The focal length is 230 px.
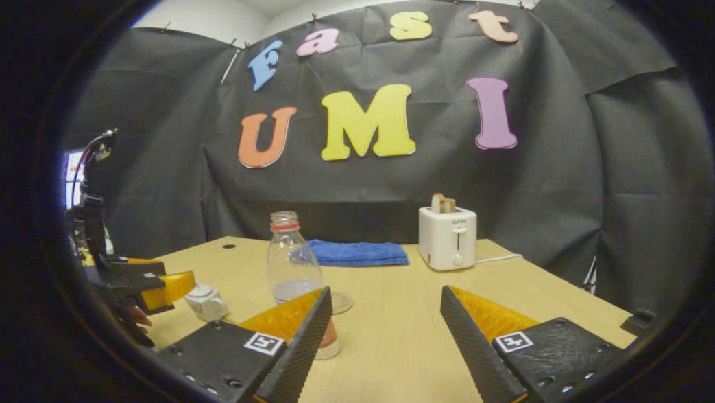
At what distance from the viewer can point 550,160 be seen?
21.75 inches

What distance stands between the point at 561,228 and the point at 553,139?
0.390m

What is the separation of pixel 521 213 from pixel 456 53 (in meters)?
0.811

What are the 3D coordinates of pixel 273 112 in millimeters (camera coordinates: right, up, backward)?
(-405, 453, -892)

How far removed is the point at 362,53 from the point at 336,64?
136 mm

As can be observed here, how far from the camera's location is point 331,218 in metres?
0.807

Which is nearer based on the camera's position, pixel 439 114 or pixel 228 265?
pixel 228 265

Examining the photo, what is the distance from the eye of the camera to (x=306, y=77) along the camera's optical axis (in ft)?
2.814

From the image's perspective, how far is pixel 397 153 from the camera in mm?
740

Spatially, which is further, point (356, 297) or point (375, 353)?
point (356, 297)

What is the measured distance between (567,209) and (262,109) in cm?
140.0

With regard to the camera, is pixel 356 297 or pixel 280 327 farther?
pixel 356 297

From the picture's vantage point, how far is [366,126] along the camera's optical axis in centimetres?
77.0

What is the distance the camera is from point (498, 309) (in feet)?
0.292

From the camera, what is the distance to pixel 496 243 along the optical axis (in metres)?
0.663

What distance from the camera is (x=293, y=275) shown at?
213mm

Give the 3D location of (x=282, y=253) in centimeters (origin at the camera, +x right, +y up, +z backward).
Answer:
(-8.0, -6.2, -21.7)

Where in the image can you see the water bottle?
(294, 269)
